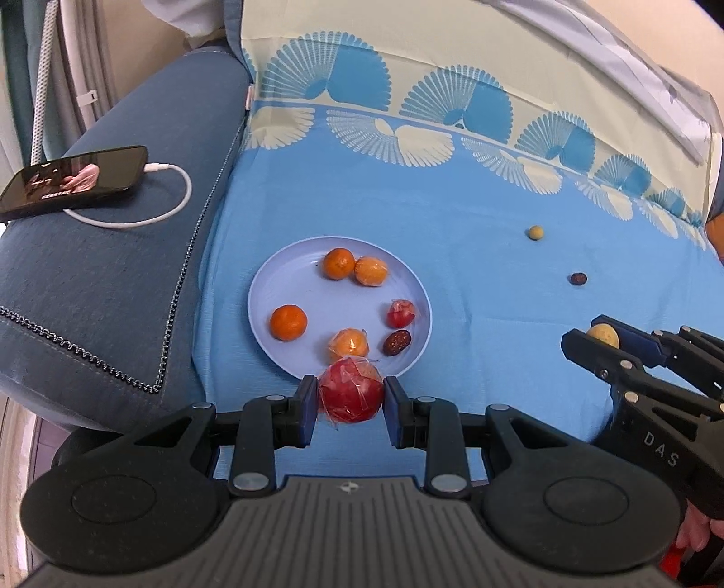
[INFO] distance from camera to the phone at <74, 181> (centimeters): 20.5
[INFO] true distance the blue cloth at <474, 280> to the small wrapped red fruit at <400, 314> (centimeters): 14.5
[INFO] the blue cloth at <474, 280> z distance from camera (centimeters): 44.0
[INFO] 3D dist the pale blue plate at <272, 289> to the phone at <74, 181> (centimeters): 24.3
